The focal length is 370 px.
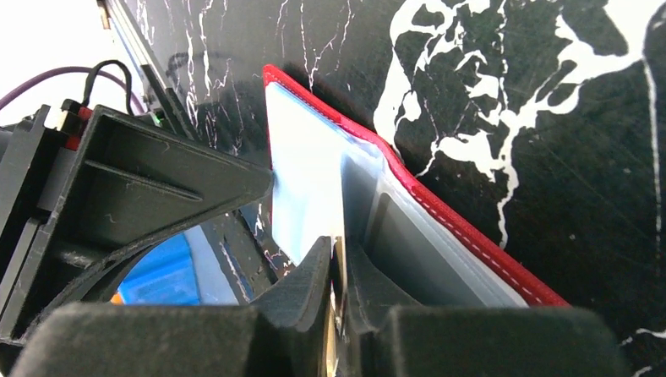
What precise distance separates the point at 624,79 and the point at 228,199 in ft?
0.51

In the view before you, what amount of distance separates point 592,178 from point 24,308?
7.80 inches

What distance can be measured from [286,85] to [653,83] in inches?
5.08

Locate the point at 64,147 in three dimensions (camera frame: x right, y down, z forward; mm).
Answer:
(-118, -18, 163)

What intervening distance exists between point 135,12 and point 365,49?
1.281 ft

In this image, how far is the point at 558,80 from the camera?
0.07 metres

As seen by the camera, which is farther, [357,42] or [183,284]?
[183,284]

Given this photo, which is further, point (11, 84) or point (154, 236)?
point (11, 84)

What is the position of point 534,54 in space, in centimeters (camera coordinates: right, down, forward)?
(4.3, -2.8, 7.7)

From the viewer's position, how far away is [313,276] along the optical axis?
10.3 centimetres

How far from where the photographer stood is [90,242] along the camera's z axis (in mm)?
163

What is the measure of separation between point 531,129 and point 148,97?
480 millimetres

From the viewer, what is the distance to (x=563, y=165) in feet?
0.26

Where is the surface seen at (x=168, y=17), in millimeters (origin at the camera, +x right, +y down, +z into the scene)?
(-133, -139, 301)

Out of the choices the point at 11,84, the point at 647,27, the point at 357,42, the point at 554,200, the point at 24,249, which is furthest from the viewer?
the point at 11,84

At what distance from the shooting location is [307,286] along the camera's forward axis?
0.10 m

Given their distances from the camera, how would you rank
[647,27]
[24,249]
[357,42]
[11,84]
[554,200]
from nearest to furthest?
[647,27] → [554,200] → [357,42] → [24,249] → [11,84]

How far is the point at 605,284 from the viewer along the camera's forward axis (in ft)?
0.26

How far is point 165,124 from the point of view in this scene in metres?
0.40

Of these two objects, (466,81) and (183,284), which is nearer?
(466,81)

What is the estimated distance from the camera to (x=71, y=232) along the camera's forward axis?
16.0 cm

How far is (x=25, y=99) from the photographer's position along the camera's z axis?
0.60 meters

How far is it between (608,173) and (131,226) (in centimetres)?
17.7
